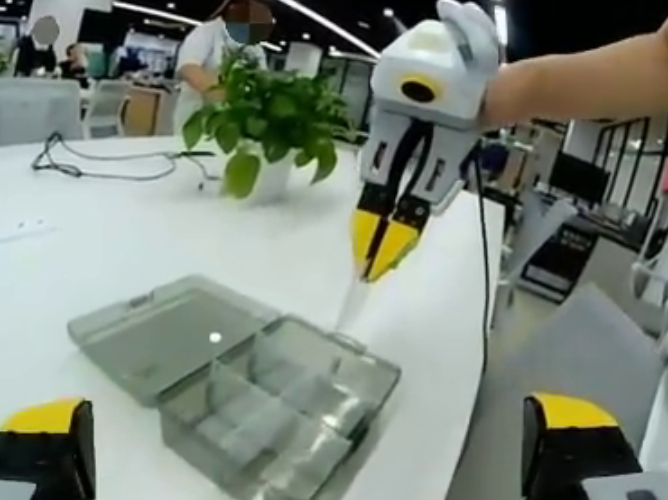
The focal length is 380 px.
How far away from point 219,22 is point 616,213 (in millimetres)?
3601

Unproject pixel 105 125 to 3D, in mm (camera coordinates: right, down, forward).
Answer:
(-1726, -944, 2410)

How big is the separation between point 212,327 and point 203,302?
1.67 inches

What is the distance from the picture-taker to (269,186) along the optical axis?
0.767 meters

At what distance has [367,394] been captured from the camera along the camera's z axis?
308 millimetres

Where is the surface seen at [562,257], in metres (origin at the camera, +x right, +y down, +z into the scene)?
(1.855, 0.074, 2.692)

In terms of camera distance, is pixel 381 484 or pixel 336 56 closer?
pixel 381 484

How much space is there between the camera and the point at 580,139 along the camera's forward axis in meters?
4.714

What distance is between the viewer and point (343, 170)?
54.81 inches

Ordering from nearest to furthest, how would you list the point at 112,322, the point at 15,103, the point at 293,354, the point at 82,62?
the point at 112,322, the point at 293,354, the point at 15,103, the point at 82,62

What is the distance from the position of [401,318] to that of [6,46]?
6.188 m

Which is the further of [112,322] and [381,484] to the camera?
[112,322]

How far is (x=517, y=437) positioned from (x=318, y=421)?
0.568ft

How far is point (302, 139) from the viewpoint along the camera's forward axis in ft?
2.344

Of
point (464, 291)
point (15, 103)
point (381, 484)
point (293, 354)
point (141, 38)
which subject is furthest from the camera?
point (141, 38)

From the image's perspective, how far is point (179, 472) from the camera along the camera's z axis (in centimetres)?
20.4

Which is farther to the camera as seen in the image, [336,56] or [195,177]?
[336,56]

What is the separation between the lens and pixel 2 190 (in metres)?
0.489

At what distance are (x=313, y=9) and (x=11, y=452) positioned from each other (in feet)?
18.947

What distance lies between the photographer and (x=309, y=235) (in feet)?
2.226

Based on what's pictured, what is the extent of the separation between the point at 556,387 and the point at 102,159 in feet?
3.252

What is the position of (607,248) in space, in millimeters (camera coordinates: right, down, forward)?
(2115, 8, 2385)

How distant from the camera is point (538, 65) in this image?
0.916 ft
